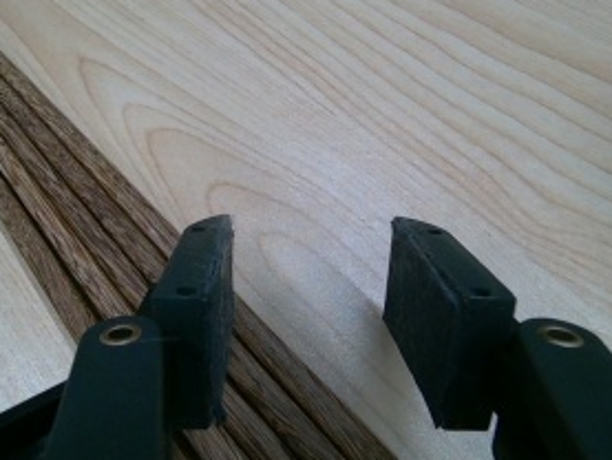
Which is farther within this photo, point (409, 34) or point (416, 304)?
point (409, 34)

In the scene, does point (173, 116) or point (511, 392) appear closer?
point (511, 392)

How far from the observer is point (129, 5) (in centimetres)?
18.0

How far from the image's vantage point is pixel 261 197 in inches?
5.21

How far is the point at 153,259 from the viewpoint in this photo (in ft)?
0.393

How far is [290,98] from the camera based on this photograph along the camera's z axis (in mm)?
153

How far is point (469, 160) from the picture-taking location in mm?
139

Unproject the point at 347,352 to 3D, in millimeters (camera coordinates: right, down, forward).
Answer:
(9, 28, 110)

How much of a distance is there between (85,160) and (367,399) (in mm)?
102

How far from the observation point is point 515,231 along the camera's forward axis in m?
0.127

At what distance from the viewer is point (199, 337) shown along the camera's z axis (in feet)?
0.225

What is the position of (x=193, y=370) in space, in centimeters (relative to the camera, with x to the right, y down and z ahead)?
(-1.7, 2.1, 7.0)

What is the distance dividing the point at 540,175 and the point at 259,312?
0.086m

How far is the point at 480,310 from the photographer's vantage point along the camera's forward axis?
6.9cm

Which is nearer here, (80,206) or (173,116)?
(80,206)

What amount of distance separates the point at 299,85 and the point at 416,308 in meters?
0.096

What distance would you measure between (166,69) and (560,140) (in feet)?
0.408

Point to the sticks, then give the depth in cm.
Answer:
(25, 175), 13.2 cm
